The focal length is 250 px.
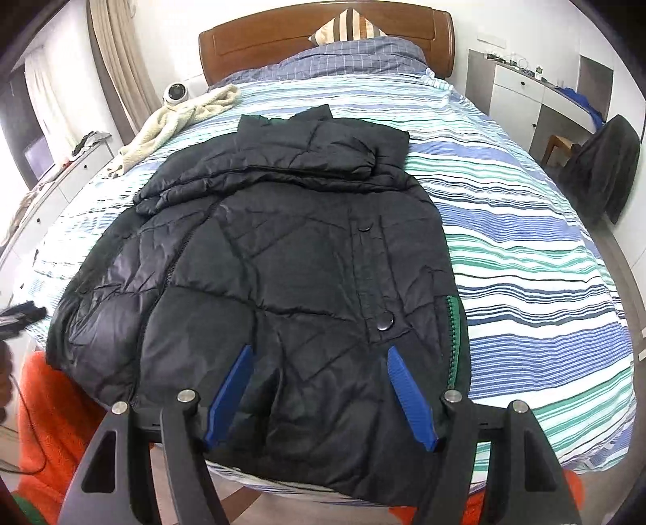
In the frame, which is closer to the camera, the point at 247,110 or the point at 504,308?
the point at 504,308

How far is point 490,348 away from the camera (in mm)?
174

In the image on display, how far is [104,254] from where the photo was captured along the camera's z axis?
0.889ft

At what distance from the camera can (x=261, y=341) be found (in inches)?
6.27

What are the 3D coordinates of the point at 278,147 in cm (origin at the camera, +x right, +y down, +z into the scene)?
(-5.3, -18.3, 30.7)

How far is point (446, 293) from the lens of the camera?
0.507 ft

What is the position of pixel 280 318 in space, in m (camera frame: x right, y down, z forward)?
(-0.025, 0.027, 0.170)

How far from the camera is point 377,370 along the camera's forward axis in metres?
0.14

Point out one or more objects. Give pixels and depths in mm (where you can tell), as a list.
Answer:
- brown wooden headboard [282, 32]
- puffy black jacket [282, 263]: 202 mm

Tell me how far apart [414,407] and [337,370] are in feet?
0.23

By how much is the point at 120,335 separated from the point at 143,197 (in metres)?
0.29

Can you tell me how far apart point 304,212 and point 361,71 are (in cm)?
128.8

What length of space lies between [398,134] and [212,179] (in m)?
0.32

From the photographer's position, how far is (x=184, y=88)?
144.4cm

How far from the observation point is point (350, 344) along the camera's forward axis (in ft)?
0.49

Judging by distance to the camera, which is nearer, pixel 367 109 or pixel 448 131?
pixel 448 131

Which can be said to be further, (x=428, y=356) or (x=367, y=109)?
(x=367, y=109)

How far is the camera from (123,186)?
0.47 m
